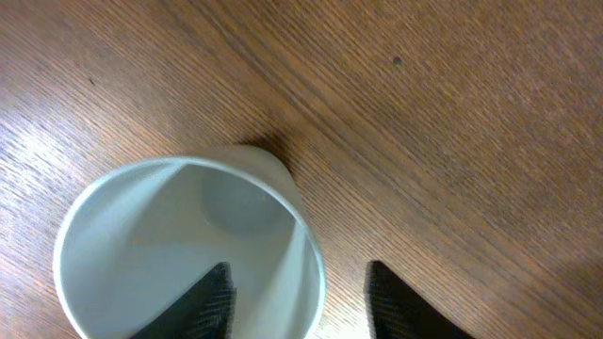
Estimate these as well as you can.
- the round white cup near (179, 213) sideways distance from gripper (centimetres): left by 6.0
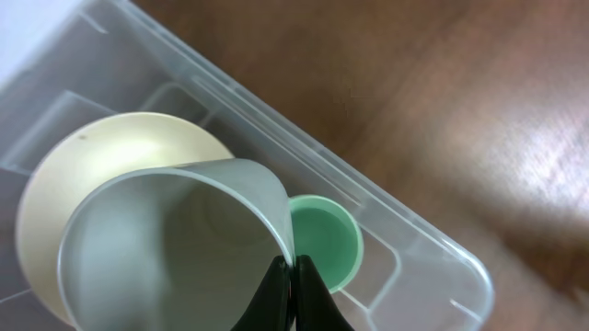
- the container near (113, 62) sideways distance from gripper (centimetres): left by 18.0
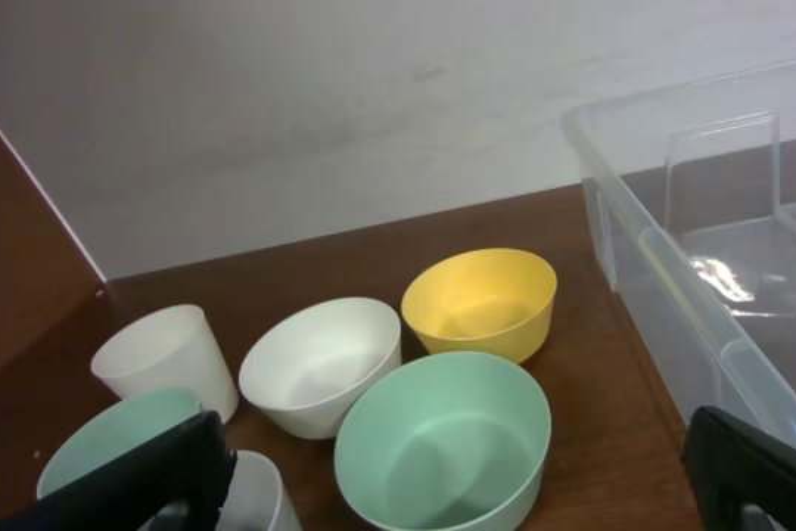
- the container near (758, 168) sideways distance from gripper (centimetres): right by 26.9
